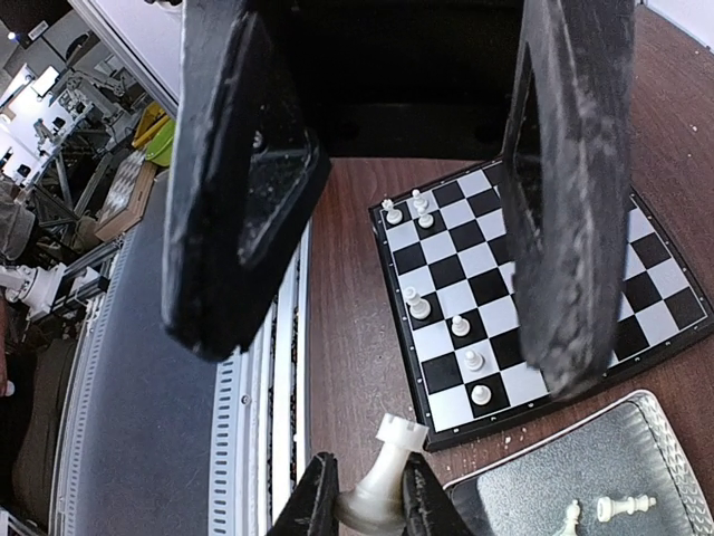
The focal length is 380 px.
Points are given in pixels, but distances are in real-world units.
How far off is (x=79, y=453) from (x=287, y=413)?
44.6cm

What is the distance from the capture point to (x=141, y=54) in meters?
0.600

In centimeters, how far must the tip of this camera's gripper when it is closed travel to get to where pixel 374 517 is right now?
2.1

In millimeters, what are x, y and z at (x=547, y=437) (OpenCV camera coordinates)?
(147, 137, 257)

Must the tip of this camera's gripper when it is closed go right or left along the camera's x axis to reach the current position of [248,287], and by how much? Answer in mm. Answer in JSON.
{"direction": "left", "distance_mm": 19}

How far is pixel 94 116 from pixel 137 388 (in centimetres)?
381.6

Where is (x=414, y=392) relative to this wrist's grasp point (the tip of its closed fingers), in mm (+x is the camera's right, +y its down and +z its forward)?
(42, 54, 218)

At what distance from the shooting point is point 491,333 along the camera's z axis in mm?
308

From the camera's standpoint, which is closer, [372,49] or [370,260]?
[372,49]

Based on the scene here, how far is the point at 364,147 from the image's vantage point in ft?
0.358

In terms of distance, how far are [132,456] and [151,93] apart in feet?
2.247

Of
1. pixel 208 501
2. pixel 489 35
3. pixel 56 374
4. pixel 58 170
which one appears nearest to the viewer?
pixel 489 35

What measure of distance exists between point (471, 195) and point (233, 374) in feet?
1.107

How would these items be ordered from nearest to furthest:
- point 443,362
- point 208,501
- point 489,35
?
point 489,35 < point 443,362 < point 208,501

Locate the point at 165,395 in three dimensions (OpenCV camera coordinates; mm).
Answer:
(-265, 175, 442)

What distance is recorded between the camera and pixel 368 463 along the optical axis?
0.307m

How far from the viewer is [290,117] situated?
0.083m

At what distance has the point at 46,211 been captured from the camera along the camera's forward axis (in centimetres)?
244.7

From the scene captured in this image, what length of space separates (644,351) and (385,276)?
25.7 cm

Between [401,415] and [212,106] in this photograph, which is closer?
[212,106]

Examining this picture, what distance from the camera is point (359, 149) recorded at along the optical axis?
4.30 inches

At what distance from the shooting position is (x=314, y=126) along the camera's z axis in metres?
0.094

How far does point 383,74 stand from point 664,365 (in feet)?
1.041

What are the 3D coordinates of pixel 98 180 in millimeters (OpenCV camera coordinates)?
(-2585, -830, 3025)

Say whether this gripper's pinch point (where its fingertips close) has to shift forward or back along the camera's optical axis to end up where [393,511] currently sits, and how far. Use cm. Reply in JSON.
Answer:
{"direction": "back", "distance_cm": 1.9}

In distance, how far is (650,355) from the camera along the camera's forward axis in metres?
0.236
